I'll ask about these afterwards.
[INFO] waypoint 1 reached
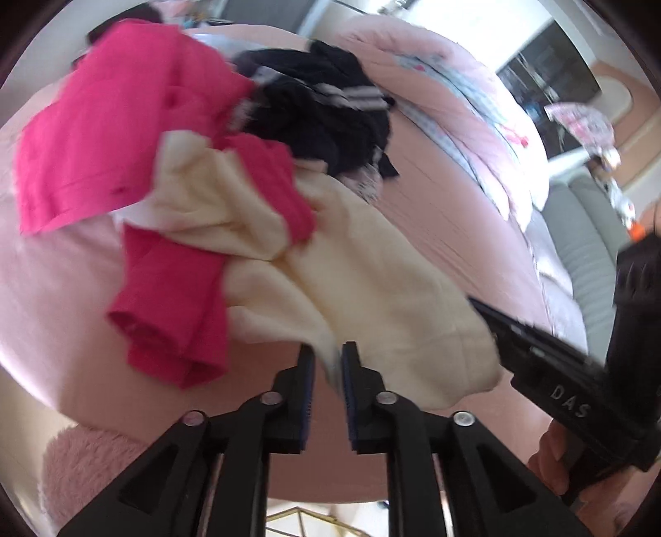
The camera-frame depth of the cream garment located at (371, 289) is 14.7 centimetres.
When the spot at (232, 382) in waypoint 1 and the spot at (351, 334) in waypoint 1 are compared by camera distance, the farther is the spot at (232, 382) in waypoint 1.
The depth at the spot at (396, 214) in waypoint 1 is 36.4 centimetres.
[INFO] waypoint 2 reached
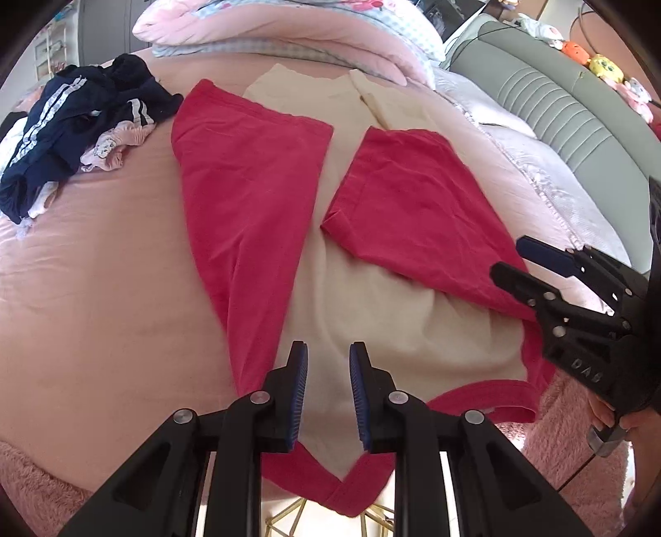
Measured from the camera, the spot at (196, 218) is 15.5 centimetres away.
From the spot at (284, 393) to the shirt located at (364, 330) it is 8.0 centimetres.
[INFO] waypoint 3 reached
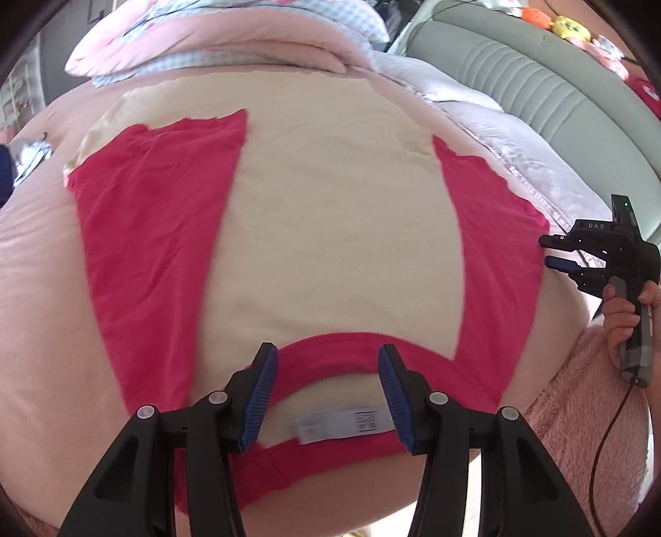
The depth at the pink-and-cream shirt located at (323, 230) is 18.9 centimetres.
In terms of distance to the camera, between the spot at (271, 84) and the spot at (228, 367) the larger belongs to the spot at (271, 84).
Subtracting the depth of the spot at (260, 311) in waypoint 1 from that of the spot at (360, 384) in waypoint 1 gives -4.6 centimetres.
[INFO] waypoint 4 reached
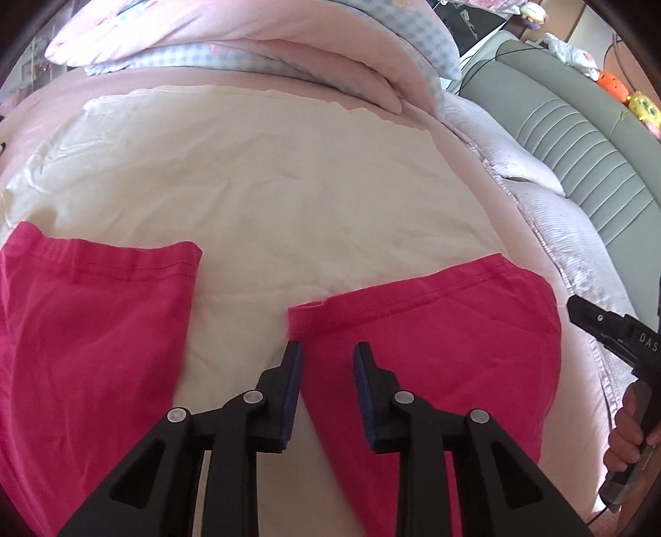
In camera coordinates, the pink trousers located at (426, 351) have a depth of 13.1 centimetres.
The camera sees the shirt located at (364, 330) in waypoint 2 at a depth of 14.5 centimetres.
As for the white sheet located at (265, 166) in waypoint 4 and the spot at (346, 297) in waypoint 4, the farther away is the white sheet located at (265, 166) in waypoint 4.
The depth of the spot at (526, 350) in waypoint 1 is 11.9 centimetres.
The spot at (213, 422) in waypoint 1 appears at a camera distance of 6.5 centimetres.
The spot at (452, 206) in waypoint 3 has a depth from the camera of 24.4 centimetres.
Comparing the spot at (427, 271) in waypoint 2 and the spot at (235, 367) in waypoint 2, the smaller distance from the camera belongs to the spot at (235, 367) in waypoint 2.
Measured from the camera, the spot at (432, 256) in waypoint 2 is 17.9 centimetres away.
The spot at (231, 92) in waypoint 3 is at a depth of 32.8 centimetres.
